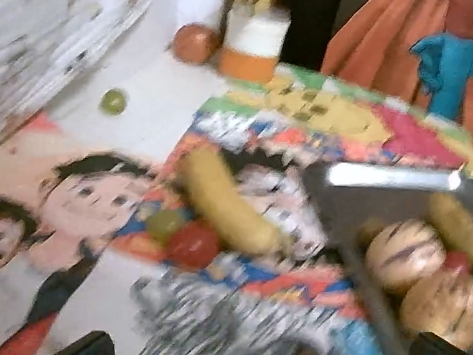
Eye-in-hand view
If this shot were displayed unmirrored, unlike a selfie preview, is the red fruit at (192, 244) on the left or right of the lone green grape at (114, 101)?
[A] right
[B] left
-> [A]
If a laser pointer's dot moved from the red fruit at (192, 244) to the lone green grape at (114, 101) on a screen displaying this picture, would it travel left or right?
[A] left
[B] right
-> [A]
